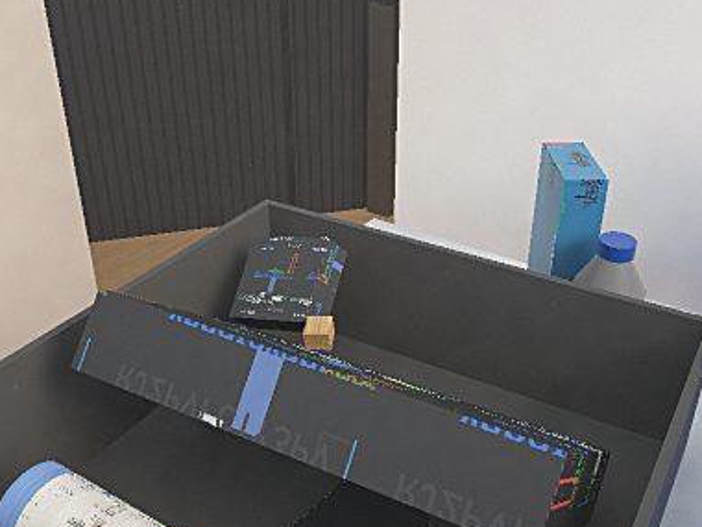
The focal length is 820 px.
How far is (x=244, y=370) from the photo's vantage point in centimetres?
47.9

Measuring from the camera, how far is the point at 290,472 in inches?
24.13

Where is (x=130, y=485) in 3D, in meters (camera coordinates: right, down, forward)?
(-0.159, 0.161, 0.604)

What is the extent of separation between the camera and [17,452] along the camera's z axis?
56.3 cm

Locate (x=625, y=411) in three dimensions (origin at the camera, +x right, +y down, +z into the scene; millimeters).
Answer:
(220, 119, 642)

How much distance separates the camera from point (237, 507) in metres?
0.58

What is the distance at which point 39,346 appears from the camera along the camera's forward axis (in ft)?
1.83

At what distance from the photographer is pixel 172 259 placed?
2.154 feet

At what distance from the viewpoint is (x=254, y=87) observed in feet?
9.42

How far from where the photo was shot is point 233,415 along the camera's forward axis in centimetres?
47.5

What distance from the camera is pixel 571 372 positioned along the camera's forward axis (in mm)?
653
